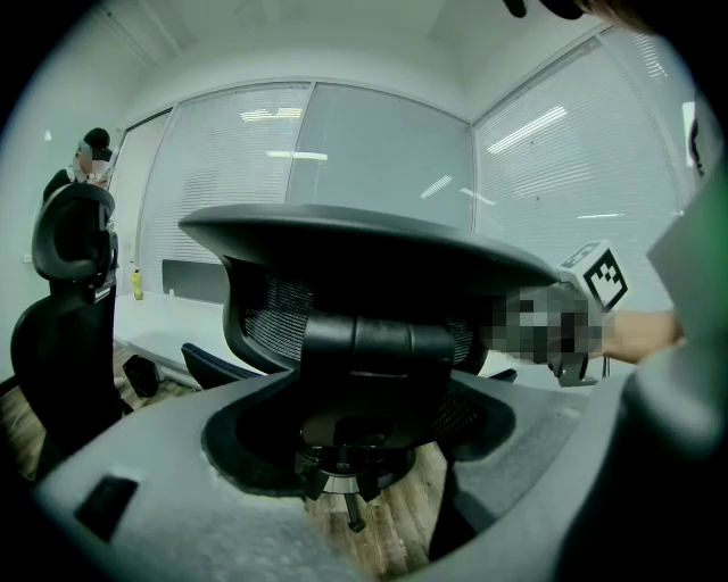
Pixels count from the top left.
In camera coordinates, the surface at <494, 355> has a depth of 65 cm.
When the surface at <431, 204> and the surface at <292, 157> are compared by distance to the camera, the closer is the surface at <292, 157>.
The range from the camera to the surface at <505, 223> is 81 cm.
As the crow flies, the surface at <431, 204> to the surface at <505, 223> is 47 cm.
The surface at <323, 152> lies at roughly 86 cm from the camera.
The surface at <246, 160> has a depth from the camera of 78 cm.
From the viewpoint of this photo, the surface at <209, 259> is 83 cm away.
